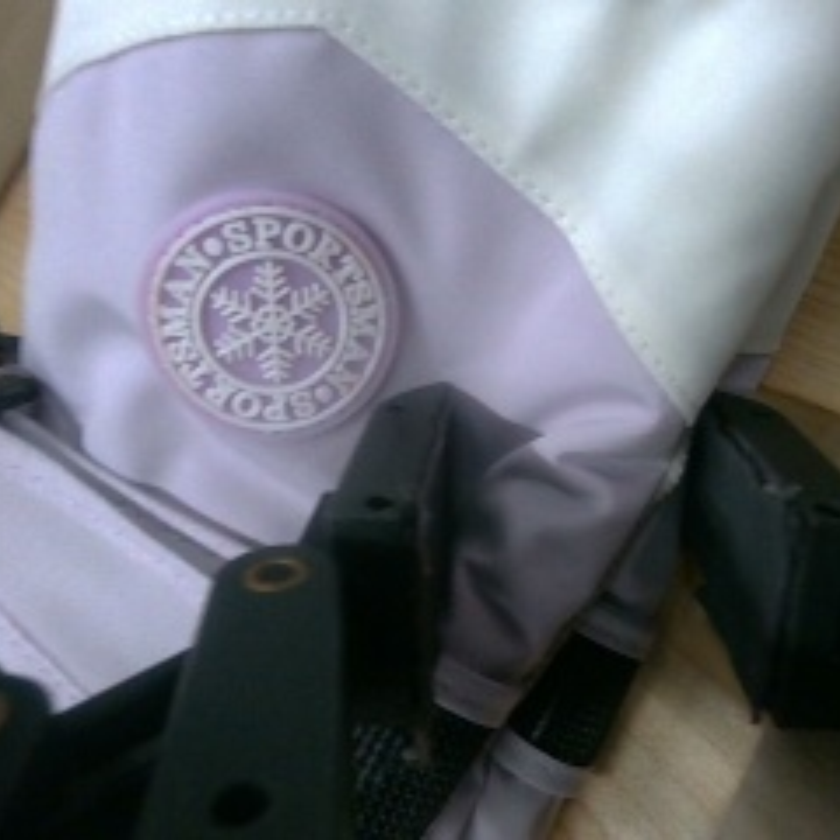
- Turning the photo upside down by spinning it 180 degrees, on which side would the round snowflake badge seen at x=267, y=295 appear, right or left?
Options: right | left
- right
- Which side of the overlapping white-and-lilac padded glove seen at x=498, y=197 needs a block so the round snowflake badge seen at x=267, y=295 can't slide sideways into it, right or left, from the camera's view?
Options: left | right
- left
